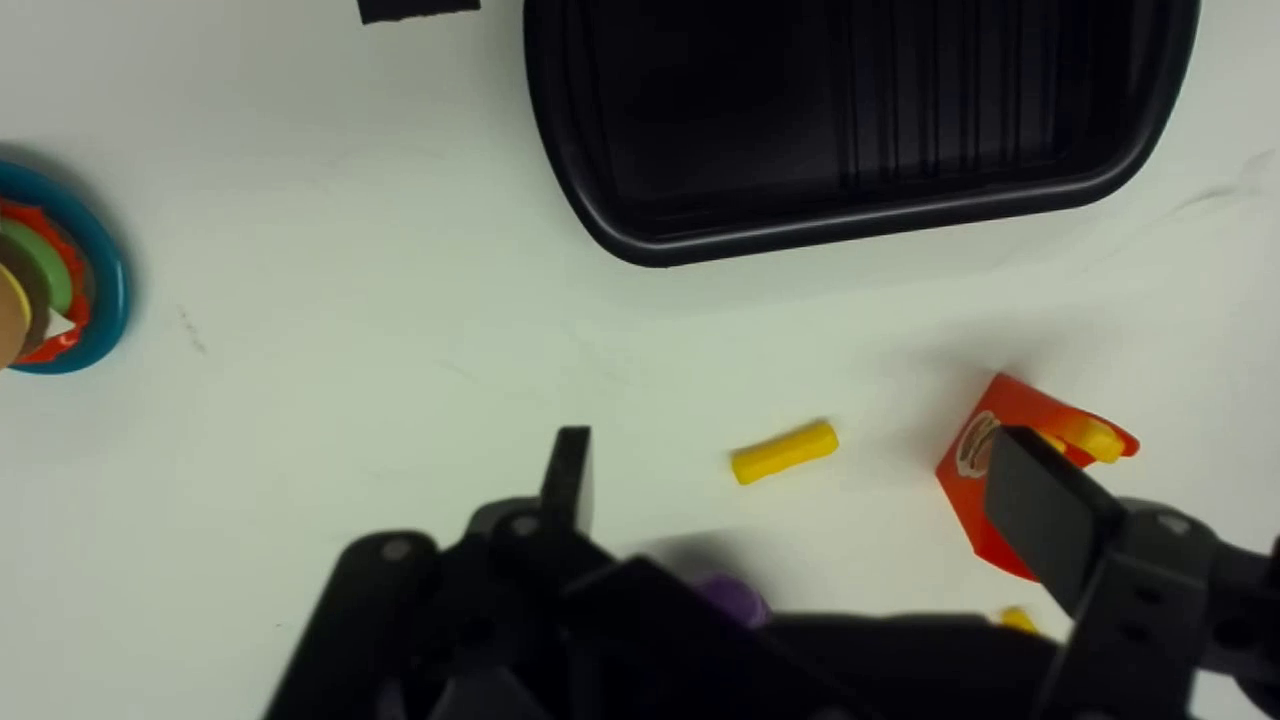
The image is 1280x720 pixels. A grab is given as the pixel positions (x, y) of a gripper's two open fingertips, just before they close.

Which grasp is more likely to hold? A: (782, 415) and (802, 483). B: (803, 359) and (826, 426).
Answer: A

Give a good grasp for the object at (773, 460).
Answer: [[774, 424], [792, 479]]

